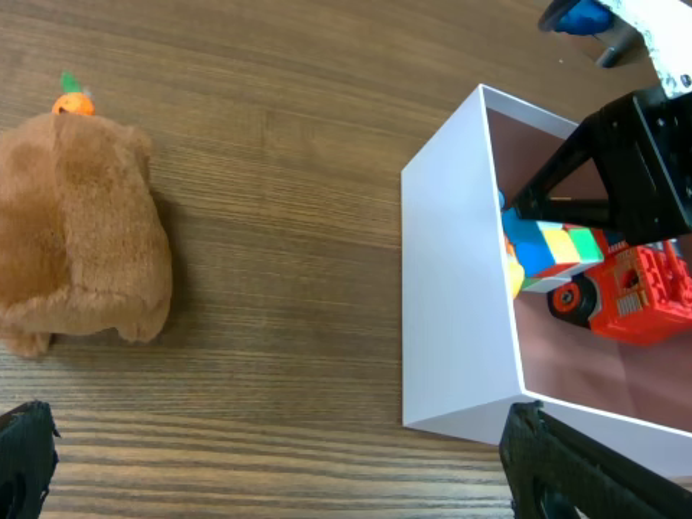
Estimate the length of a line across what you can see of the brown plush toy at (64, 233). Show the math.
True span ≈ 9.0 cm
Edges: (48, 115), (79, 333)
Span in the image = √((79 - 48)² + (333 - 115)²) = 220 px
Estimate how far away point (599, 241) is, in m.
0.318
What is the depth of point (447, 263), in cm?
26.3
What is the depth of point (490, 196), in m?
0.240
